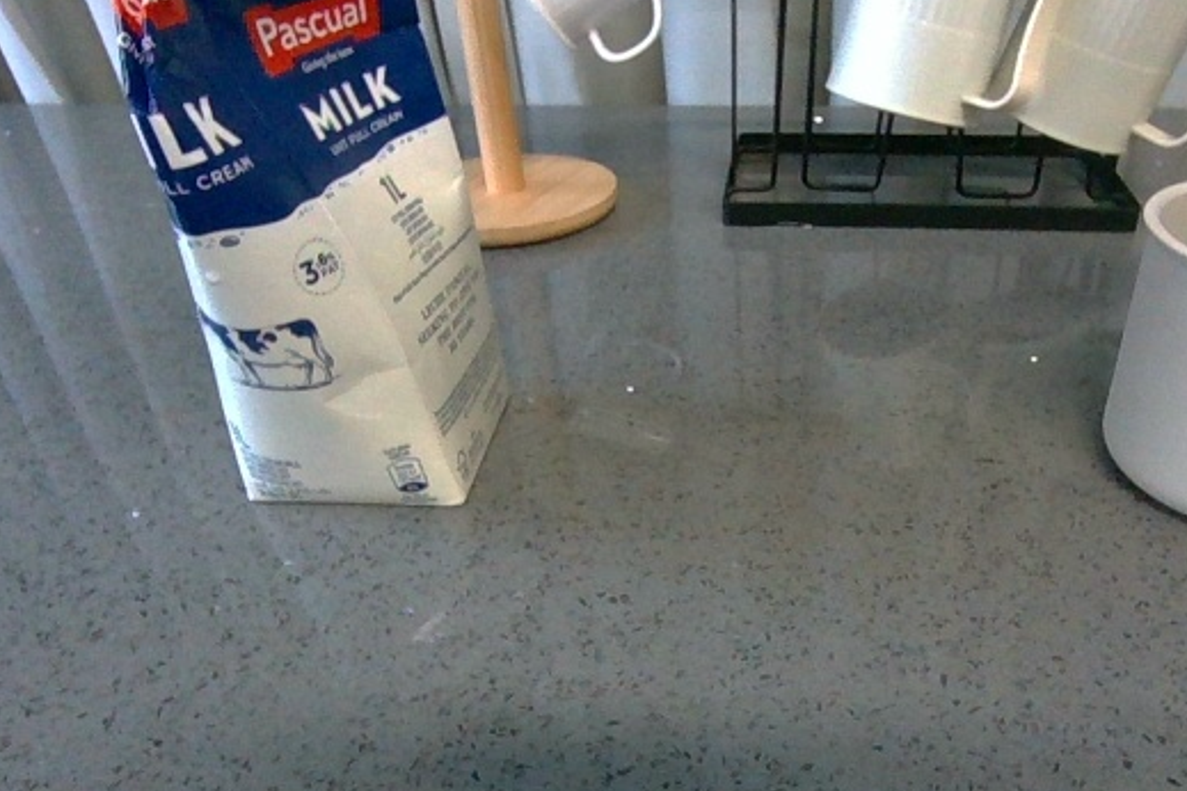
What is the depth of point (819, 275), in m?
0.463
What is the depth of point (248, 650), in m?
0.249
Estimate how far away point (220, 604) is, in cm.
26.3
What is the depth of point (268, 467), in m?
0.284
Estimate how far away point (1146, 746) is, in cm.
22.1
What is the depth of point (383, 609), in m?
0.261
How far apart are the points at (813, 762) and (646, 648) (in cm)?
5.7
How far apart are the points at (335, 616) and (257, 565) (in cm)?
3.9
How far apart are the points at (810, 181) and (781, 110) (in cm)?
4.3
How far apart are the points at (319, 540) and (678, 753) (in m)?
0.143
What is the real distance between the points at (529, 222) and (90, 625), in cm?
29.2
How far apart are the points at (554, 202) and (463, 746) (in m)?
0.352
